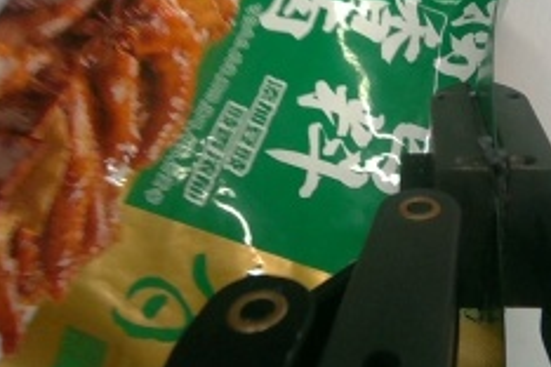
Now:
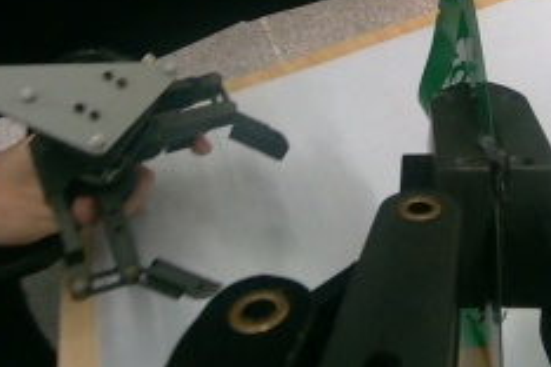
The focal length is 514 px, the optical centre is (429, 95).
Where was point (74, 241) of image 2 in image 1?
out of view
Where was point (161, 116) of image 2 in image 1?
out of view
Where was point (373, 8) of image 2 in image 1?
out of view
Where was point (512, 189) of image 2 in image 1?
on the gripper
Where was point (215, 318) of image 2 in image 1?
on the gripper
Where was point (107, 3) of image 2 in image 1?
out of view
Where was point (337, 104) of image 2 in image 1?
out of view
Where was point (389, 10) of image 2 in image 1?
out of view
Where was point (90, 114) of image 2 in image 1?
out of view
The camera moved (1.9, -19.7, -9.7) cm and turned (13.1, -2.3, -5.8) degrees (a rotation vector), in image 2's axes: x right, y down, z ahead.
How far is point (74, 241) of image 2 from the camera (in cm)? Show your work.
In image 1: out of view, so can't triangulate
Estimated depth ~ 26.1 cm
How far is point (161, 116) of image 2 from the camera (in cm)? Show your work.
In image 1: out of view, so can't triangulate
Estimated depth ~ 30.7 cm
